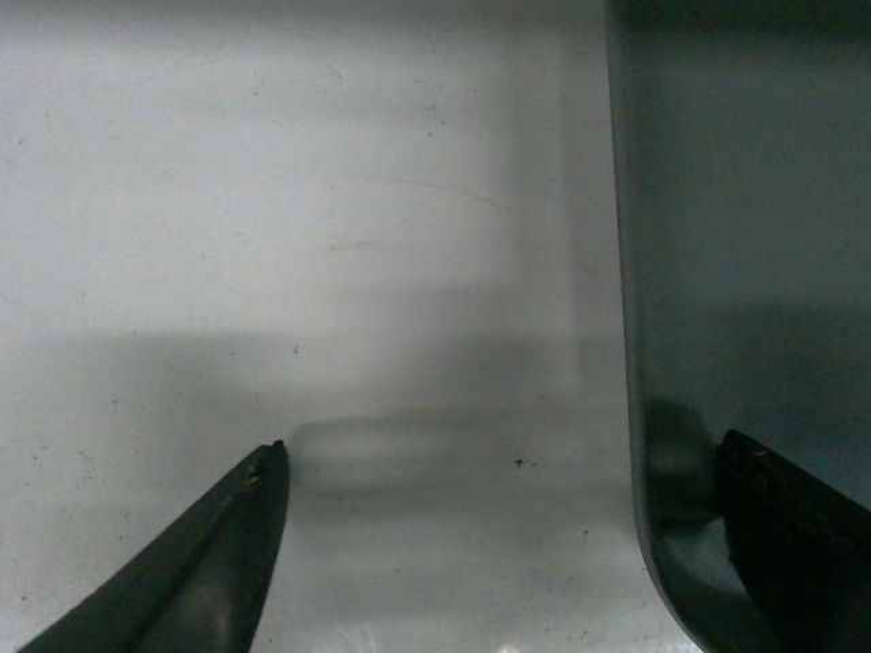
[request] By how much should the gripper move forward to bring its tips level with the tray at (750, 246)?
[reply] 3.0 cm more.
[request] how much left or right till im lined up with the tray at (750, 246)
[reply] 5.3 cm to the right, roughly.
